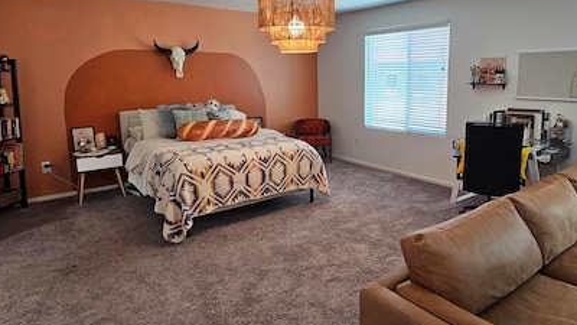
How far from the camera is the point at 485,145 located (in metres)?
3.16

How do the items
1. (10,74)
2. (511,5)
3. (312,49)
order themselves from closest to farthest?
(312,49)
(511,5)
(10,74)

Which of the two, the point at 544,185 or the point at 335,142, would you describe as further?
the point at 335,142

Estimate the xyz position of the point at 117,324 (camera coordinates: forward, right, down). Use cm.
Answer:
(246, -99, 95)

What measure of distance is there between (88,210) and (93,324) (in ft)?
7.46

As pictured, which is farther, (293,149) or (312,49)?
(293,149)

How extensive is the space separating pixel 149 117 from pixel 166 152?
4.38 ft

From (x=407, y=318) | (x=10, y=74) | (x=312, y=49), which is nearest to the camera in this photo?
(x=407, y=318)

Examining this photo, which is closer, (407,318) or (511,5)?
(407,318)

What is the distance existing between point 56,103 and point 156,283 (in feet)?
9.96

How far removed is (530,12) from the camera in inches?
139

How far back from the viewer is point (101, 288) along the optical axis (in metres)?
2.86

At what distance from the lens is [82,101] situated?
490cm

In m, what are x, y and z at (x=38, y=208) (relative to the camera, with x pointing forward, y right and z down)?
(4.58, -2.73, 0.48)

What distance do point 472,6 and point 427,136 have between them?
1702mm

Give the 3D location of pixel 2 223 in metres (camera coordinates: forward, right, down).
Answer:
(4.18, -2.82, 0.58)

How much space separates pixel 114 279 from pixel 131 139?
2.47 metres

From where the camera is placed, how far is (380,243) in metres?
3.27

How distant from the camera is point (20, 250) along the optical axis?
352 cm

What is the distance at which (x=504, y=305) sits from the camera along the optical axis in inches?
63.5

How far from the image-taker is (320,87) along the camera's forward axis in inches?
261

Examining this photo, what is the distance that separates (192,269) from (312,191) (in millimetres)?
1769

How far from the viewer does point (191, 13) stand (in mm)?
5284
